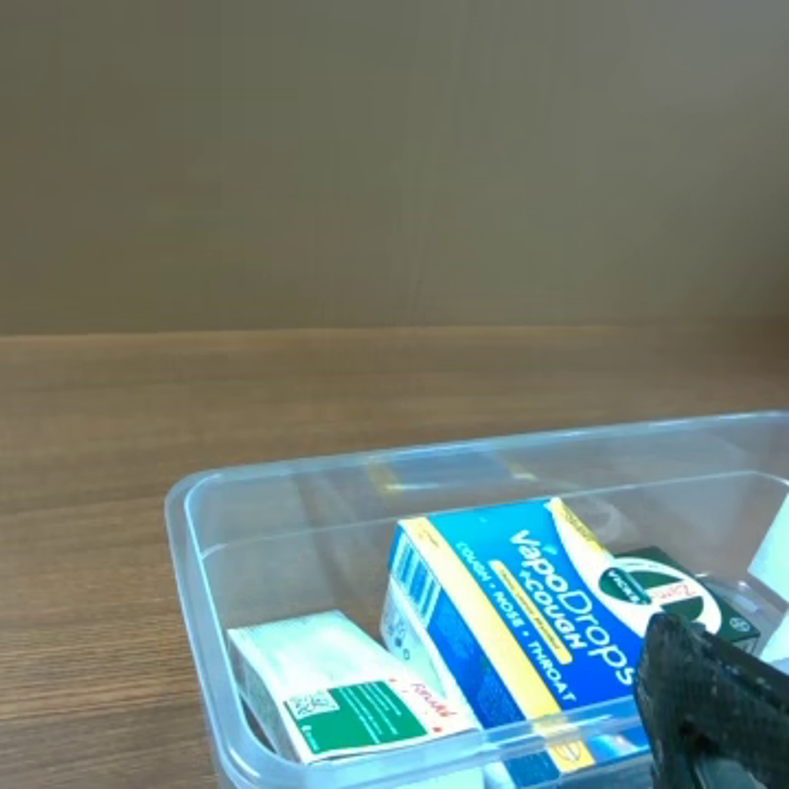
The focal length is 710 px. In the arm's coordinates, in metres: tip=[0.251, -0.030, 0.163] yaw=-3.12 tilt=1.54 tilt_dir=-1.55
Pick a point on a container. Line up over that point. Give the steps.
Container: at (739, 489)
Where the gripper would land: below the picture
Error right in the picture ~ 0.229 m
Error up in the picture ~ 0.223 m
Picture right, in the arm's axes = (cos(yaw), sin(yaw)) = (cos(-3.12), sin(-3.12)) = (-1.000, -0.022)
Picture up, in the arm's axes = (-sin(yaw), cos(yaw)) = (0.022, -1.000)
Move = error right * picture right + error up * picture up = 0.229 * (-1.000, -0.022) + 0.223 * (0.022, -1.000) = (-0.224, -0.228) m
New position = tip + move = (0.251, -0.030) + (-0.224, -0.228) = (0.027, -0.258) m
Distance to move = sqrt((-0.224)**2 + (-0.228)**2) = 0.320 m
Lined up before moving (within 0.02 m)? 0.320 >= 0.02, so no
